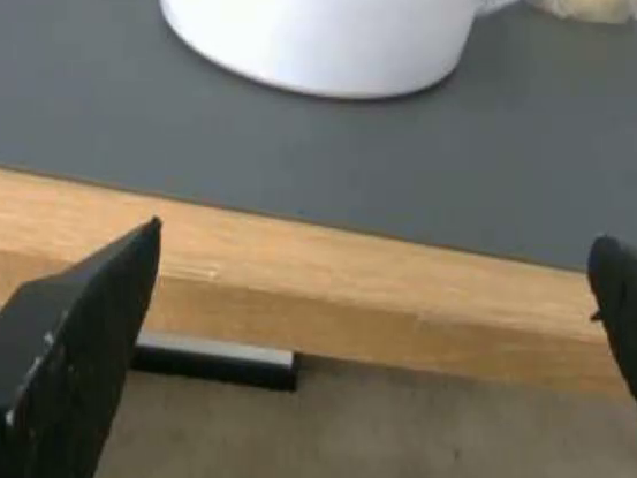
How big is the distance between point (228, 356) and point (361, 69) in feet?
3.065

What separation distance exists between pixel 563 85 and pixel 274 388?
0.907 meters

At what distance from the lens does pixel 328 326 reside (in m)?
0.211

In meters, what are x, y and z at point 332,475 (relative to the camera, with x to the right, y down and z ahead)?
(0.026, 0.336, 1.051)

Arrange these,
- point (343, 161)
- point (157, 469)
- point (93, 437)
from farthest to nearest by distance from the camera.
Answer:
point (157, 469)
point (343, 161)
point (93, 437)

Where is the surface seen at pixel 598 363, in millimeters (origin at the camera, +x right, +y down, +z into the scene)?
(110, 37, 217)

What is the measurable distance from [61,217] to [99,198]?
0.052 feet

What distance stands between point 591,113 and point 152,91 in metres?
0.258

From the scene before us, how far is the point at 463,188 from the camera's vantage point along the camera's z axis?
26.4 cm

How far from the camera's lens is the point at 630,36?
45.0 cm

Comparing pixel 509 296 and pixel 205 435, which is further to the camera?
pixel 205 435

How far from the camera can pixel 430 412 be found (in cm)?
118.0

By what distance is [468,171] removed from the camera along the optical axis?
275 millimetres

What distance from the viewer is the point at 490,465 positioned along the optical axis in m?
1.110

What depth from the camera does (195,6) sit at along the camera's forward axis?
0.294 m

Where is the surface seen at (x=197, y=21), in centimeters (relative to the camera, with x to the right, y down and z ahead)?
(-6.4, -8.6, 29.7)

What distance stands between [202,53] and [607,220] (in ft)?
0.711

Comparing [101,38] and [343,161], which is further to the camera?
[101,38]

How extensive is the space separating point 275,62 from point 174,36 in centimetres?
7.6

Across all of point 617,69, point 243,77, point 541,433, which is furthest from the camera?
point 541,433

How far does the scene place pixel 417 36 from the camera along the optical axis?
29.2 cm

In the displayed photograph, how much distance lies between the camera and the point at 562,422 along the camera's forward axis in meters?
1.207
